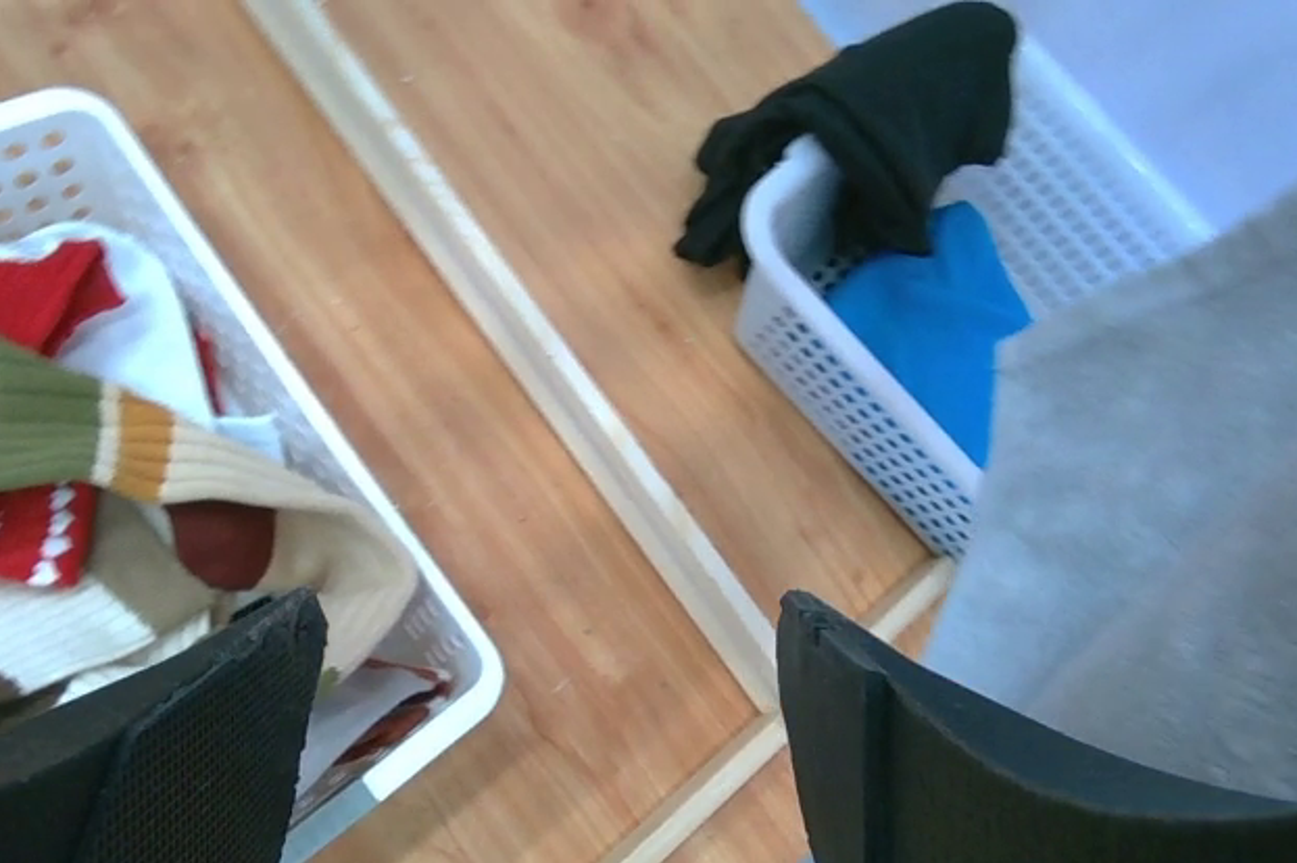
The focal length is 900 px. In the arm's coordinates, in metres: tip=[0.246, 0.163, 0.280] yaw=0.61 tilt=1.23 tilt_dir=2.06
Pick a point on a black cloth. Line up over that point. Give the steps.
Black cloth: at (906, 103)
Going straight down, the gripper lands at: (392, 725)
Gap right in the image ~ 0.216 m
Gap up in the image ~ 0.295 m
Image right, in the arm's axes = (cos(yaw), sin(yaw)) = (cos(0.61), sin(0.61)) = (0.820, 0.573)
Image up, in the arm's axes = (-sin(yaw), cos(yaw)) = (-0.573, 0.820)
Move = gap right * image right + gap up * image up = 0.216 * (0.820, 0.573) + 0.295 * (-0.573, 0.820) = (0.008, 0.366) m
New position = tip + move = (0.246, 0.163) + (0.008, 0.366) = (0.254, 0.529) m
Distance to move = sqrt(0.008**2 + 0.366**2) = 0.366 m
Lined up before the move (within 0.02 m)? 0.366 >= 0.02, so no
